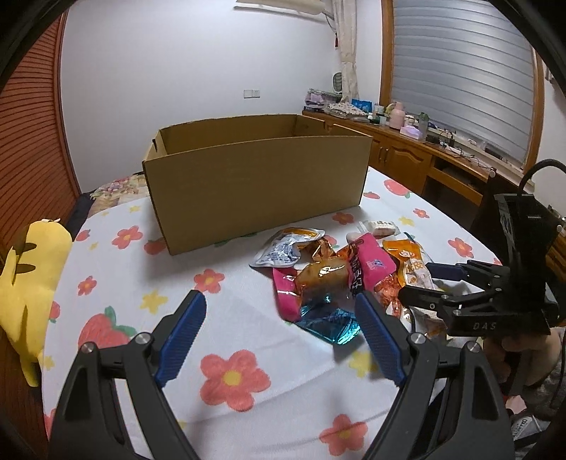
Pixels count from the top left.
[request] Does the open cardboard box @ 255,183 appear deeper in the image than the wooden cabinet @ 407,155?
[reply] Nope.
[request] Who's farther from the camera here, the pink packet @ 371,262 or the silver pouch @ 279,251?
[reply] The silver pouch.
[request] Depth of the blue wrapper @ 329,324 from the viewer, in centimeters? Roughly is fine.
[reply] About 17 cm.
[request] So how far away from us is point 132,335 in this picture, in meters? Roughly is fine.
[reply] About 0.15 m.
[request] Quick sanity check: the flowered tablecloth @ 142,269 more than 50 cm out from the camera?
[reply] Nope.
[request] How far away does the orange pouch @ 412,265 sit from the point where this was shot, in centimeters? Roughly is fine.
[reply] About 20 cm.
